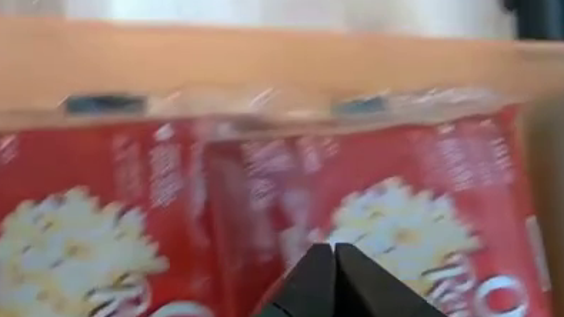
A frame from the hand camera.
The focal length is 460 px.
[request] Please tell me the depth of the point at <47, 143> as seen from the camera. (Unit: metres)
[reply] 0.124 metres
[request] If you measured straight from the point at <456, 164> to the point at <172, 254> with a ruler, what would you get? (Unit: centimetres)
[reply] 8.4 centimetres
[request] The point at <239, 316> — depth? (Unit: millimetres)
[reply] 117 millimetres
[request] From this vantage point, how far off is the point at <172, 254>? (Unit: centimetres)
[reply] 12.0 centimetres
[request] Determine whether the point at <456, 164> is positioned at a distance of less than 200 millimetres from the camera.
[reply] yes
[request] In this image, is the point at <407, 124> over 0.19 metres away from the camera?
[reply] no
